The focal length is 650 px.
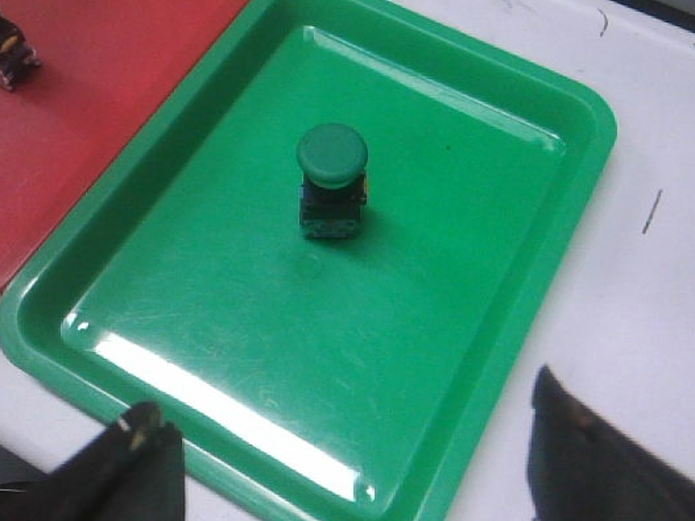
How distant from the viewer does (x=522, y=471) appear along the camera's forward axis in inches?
13.72

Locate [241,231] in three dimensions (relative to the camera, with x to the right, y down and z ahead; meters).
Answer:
(-0.065, -0.018, 0.400)

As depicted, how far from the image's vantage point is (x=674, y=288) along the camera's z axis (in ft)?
1.323

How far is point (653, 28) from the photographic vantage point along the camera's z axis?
0.497 metres

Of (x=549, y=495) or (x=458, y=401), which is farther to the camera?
(x=458, y=401)

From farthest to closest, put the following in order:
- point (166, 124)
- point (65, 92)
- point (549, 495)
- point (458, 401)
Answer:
point (65, 92), point (166, 124), point (458, 401), point (549, 495)

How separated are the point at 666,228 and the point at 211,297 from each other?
0.950 feet

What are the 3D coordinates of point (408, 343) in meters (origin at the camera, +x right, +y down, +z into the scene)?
(0.035, 0.048, 0.375)

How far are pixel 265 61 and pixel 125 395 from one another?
0.249 metres

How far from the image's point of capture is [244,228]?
401 mm

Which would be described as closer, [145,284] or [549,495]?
[549,495]

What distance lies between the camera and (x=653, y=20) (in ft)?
1.644

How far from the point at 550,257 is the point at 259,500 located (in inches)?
8.18

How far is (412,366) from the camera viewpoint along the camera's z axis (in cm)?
36.9

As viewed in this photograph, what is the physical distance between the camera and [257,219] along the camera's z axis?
405mm

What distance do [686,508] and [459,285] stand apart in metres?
0.319

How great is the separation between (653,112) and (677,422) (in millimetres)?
218

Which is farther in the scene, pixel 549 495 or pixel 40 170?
pixel 40 170

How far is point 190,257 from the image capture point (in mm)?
390

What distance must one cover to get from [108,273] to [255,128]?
0.135 metres

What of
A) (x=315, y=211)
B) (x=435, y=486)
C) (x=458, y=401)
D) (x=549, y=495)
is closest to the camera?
(x=549, y=495)

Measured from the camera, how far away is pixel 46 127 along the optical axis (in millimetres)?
425

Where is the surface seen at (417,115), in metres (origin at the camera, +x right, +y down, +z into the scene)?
(0.048, -0.099, 0.447)
